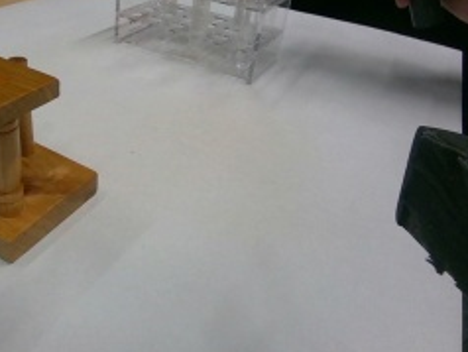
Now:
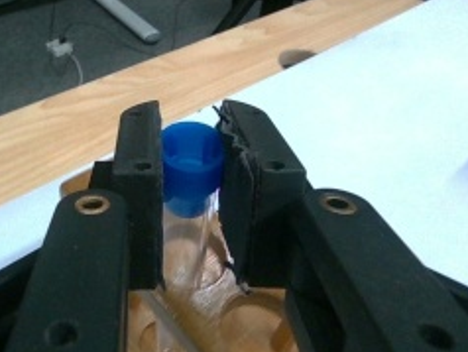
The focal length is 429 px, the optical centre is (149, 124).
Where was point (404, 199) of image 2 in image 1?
[31, 52]
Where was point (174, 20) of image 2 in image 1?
out of view
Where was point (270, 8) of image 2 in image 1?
hidden
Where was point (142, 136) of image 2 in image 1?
on the gripper
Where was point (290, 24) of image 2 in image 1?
out of view
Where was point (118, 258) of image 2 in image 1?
on the gripper
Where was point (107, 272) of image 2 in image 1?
on the gripper
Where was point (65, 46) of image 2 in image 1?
out of view
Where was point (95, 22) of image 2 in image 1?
out of view
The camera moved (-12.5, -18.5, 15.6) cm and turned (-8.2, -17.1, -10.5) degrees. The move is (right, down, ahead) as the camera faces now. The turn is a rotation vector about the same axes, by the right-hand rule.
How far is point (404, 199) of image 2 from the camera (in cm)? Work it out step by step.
Same point in image 1: (31, 52)
Lens distortion: small
With the camera's turn undone = (31, 52) rotated by (8.2, 17.1, 10.5) degrees = (180, -19)
Disparity in x = 180 - 404 = -224 px
Pixels from centre = 180 - 149 = 31 px
Depth = (focal length * move right - pixels from centre * move ahead) / disparity = (429 * (-12.5) - 31 * 15.6) / (-224) = (-5362.5 - 483.6) / (-224) = -5846.1 / (-224) = 26.1 cm
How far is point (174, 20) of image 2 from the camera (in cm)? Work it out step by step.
Same point in image 1: out of view, so can't triangulate
Depth ≈ 171.6 cm
